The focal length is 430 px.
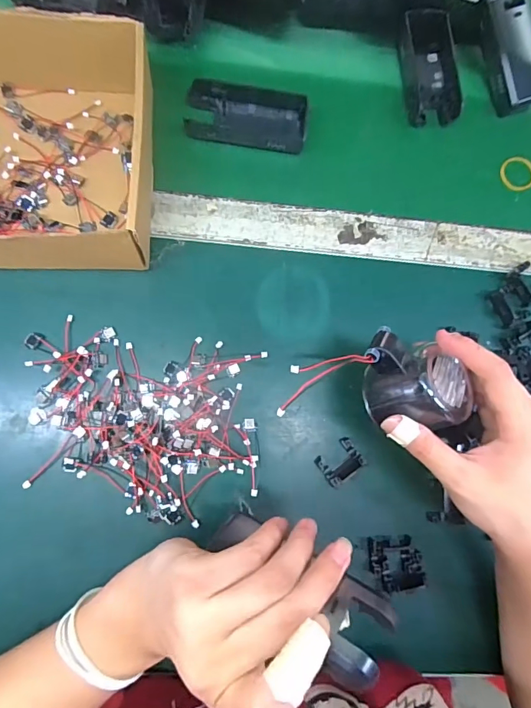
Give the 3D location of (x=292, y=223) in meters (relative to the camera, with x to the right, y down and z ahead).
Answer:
(0.024, -0.117, 0.389)

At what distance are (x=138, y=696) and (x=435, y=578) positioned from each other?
246 mm

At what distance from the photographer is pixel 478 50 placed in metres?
0.42

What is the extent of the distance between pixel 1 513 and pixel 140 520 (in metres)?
0.11

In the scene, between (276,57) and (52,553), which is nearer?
(52,553)

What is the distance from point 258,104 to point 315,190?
0.308ft

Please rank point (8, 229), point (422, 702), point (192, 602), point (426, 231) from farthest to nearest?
point (426, 231) → point (8, 229) → point (422, 702) → point (192, 602)

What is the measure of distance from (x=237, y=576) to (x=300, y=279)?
0.814 ft

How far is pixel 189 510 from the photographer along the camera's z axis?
349mm

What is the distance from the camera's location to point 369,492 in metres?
0.37

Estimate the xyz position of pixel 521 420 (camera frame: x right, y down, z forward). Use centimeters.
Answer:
(15.6, 4.1, 26.3)

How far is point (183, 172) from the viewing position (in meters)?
0.39

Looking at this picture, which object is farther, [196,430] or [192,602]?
[196,430]

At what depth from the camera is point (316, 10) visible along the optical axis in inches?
16.42

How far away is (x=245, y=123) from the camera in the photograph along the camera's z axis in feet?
1.33

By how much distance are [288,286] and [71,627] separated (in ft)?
0.96

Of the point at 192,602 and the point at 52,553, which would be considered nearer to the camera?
the point at 192,602

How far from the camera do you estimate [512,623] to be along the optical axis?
12.61 inches

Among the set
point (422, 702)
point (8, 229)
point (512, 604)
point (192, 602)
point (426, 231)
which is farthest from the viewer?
point (426, 231)

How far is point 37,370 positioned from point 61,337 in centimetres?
3.2

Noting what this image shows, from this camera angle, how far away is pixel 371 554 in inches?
14.24

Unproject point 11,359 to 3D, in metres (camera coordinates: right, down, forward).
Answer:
(-0.206, 0.005, 0.350)

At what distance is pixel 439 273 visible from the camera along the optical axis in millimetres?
398
